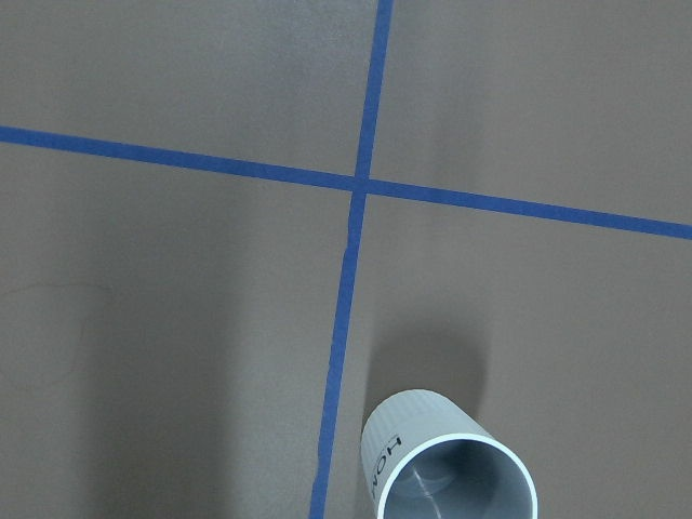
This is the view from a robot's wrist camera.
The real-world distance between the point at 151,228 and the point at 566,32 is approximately 31 centimetres.
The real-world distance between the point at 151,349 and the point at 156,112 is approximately 15 centimetres.
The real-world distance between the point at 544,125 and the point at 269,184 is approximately 19 centimetres.
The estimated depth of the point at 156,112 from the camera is 32 centimetres.
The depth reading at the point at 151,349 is 32 centimetres.
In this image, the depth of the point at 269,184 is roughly 33 centimetres.
